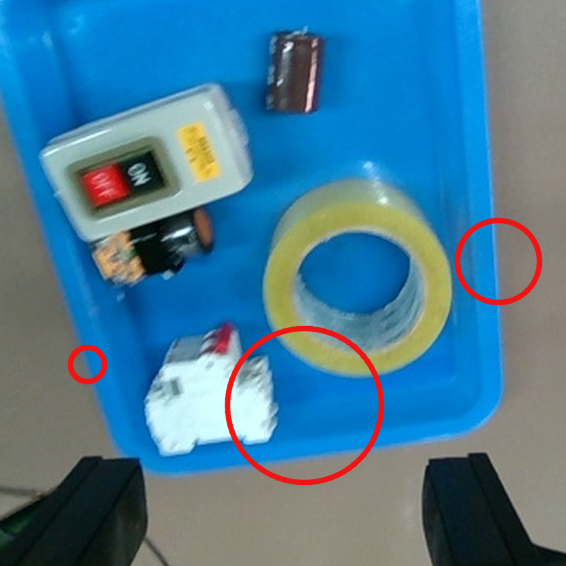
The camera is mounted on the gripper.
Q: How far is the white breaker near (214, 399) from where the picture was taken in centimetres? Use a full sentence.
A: In camera coordinates, the white breaker near (214, 399) has a depth of 40.8 cm.
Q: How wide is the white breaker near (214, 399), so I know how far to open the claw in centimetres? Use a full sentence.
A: A grasp on the white breaker near (214, 399) requires a jaw opening of about 8.0 cm.
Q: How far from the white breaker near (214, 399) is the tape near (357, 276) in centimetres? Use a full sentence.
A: The segment joining the tape near (357, 276) and the white breaker near (214, 399) has a length of 12.1 cm.
